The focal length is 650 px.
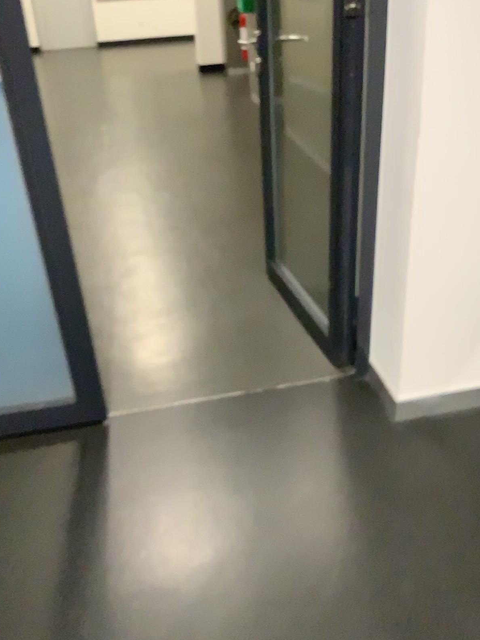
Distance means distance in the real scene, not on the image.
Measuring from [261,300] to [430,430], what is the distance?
1105mm

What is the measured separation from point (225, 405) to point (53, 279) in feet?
2.39

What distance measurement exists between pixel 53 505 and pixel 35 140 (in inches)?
40.8

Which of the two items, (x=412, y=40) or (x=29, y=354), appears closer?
(x=412, y=40)

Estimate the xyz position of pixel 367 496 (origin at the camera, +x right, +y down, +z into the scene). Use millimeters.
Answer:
(363, 504, 1846)

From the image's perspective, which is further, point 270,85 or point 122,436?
point 270,85

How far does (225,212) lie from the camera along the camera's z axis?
4.01 metres

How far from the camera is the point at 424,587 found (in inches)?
61.9

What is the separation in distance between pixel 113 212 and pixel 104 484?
2480 millimetres

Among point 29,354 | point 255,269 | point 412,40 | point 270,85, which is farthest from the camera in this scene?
point 255,269

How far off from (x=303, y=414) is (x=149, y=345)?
77 centimetres

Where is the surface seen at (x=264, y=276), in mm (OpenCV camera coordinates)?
(120, -213, 3174)

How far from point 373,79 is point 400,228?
19.0 inches

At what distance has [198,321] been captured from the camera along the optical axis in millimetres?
2813

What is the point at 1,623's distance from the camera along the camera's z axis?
157 centimetres

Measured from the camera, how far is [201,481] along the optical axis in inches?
76.9

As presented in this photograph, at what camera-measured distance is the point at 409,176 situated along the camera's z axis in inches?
69.6

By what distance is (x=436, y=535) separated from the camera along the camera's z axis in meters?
1.70

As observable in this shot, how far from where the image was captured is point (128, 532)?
1789 mm

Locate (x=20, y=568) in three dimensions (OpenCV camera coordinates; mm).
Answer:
(-572, 648, 1707)

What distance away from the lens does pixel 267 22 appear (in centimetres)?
265

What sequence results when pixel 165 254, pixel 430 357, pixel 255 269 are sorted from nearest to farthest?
pixel 430 357, pixel 255 269, pixel 165 254

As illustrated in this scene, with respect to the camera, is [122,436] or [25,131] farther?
[122,436]
